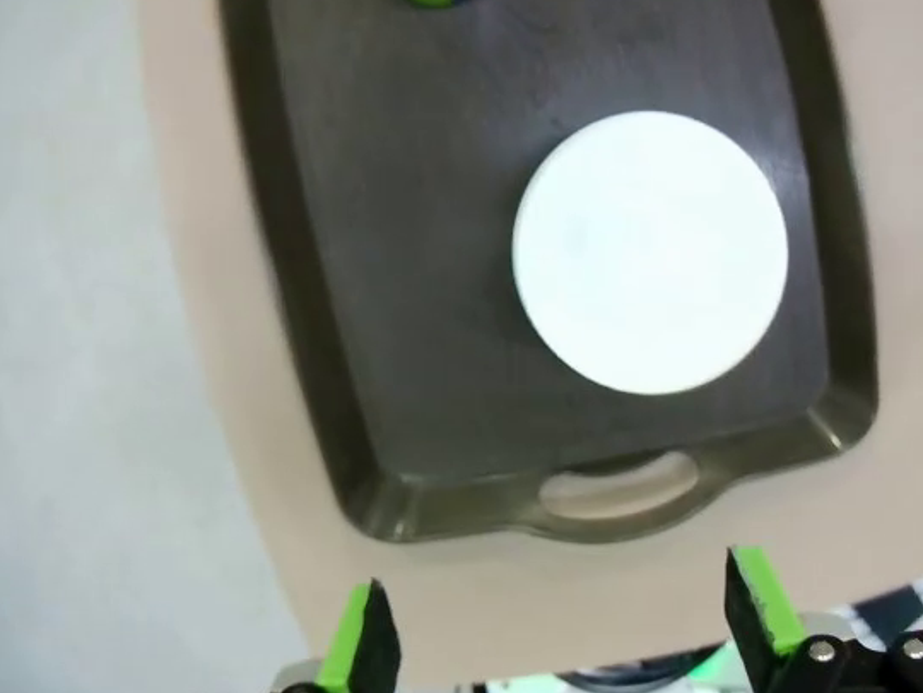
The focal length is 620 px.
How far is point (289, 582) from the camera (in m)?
0.34
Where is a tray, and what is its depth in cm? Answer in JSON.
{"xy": [399, 124], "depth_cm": 28.0}
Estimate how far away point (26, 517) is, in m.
0.35
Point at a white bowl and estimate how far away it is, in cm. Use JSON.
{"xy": [650, 245], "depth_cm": 24.5}
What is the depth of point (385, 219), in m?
0.29
